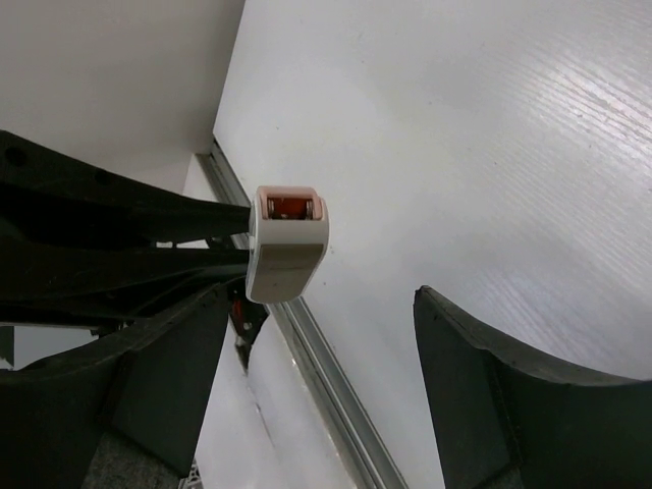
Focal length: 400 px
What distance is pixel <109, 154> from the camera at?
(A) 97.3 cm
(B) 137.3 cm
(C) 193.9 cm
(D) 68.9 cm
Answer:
(D)
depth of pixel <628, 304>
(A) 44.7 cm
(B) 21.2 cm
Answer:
(B)
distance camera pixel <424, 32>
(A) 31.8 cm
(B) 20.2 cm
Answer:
(A)
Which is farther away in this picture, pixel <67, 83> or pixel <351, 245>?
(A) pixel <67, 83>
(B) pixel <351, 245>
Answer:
(A)
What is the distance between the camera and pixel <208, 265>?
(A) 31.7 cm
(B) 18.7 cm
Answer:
(B)
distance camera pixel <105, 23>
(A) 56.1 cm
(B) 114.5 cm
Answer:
(A)
